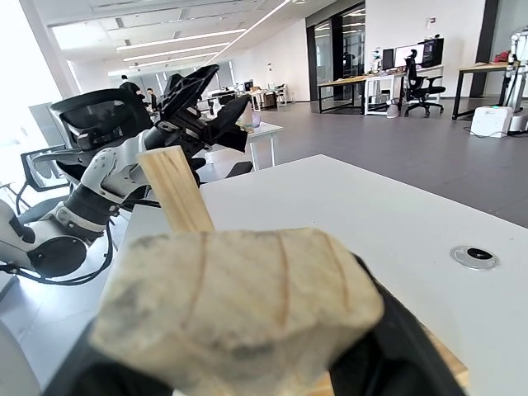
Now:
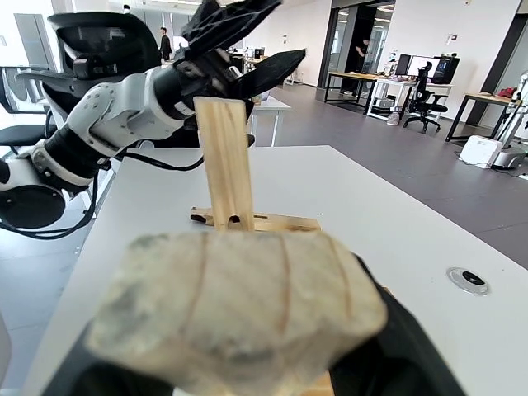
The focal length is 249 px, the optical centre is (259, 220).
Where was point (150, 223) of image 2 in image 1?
hidden
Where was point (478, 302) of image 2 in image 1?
[486, 277]
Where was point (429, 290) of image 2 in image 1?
[433, 275]
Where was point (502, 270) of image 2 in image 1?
[511, 239]
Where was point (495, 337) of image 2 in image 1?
[508, 309]
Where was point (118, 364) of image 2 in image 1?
on the gripper
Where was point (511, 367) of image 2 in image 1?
out of view
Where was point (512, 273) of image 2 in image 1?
[522, 240]
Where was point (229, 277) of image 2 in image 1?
on the gripper
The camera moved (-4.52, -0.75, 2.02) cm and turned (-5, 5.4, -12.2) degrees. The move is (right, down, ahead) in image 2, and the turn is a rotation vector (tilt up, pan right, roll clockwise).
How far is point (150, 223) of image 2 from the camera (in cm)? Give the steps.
In image 1: hidden, so can't triangulate
Depth ≈ 43.1 cm
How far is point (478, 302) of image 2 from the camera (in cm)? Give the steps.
In image 1: (486, 277)
Lens distortion: small
Without the rotation = (486, 277) rotated by (5, -5.4, 12.2) degrees = (429, 291)
Shift in x = 429 − 478 = -49 px
Pixels from centre = 429 − 259 = 170 px
Depth = (focal length × move right − pixels from centre × move ahead) ÷ shift = (249 × (-4.52) − 170 × 2.02) ÷ (-49) = (-1125.48 − 343.4) ÷ (-49) = -1468.88 ÷ (-49) = 30.0 cm
